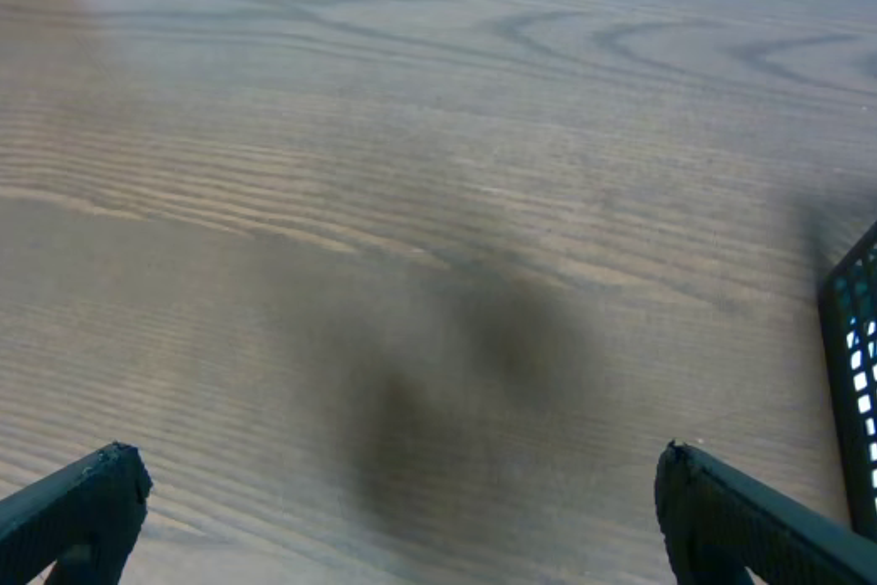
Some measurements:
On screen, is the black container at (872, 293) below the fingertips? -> no
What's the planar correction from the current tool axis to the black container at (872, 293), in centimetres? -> 24.3 centimetres right, 5.3 centimetres down
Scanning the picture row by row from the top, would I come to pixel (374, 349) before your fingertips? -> yes
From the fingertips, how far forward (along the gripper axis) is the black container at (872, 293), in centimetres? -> 17.3 centimetres
